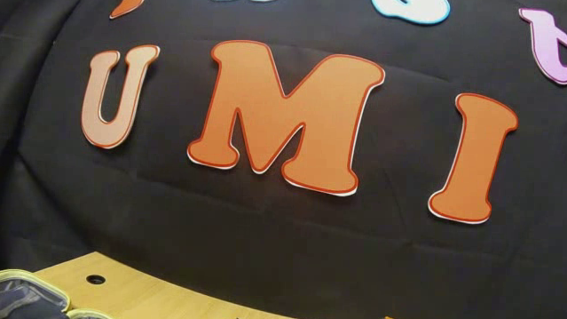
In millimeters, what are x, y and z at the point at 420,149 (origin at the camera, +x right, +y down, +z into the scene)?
(260, -27, 504)

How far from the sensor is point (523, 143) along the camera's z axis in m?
0.46

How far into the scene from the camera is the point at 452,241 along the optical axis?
1.617ft

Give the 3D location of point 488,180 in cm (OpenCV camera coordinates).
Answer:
(41.7, 3.5, 47.5)

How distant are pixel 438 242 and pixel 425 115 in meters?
0.29

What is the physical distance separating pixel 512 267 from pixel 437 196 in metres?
0.30

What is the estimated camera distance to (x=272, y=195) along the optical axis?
1.836 feet

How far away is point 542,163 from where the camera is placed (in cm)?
44.7

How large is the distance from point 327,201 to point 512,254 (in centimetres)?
46.3

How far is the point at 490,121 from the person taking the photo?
47.5cm

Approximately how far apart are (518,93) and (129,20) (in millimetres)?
1030

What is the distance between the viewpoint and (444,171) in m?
0.49

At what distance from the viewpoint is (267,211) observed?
565 millimetres

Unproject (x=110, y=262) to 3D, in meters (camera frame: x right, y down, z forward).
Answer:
(-0.514, 0.312, 0.669)

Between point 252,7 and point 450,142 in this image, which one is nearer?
point 450,142

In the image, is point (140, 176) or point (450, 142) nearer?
point (450, 142)

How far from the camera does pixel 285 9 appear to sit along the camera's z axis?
0.57m

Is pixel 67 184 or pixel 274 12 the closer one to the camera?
pixel 274 12

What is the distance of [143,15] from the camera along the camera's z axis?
64.6 cm

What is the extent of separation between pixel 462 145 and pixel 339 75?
289mm

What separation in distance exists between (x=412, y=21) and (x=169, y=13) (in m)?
0.60
